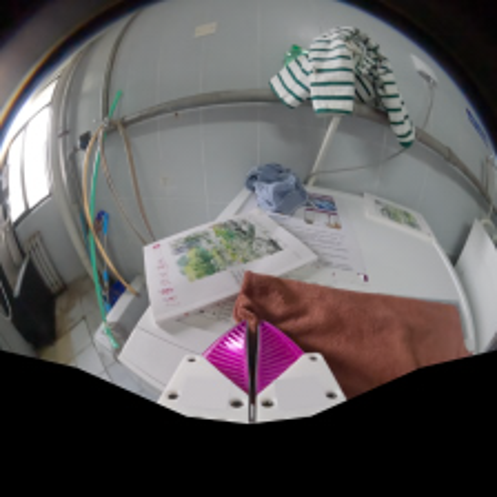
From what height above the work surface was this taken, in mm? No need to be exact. Approx. 188 mm.
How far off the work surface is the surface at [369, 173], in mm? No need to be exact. Approx. 79 mm.
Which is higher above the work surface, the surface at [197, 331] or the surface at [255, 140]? The surface at [255, 140].
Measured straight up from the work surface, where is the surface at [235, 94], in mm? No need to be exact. Approx. 274 mm.
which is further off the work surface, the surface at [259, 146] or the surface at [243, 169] The surface at [259, 146].
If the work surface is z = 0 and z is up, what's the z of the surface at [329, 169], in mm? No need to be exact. Approx. 59 mm.
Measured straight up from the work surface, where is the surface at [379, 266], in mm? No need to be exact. Approx. 0 mm.
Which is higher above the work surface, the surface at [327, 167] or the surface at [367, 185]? The surface at [327, 167].
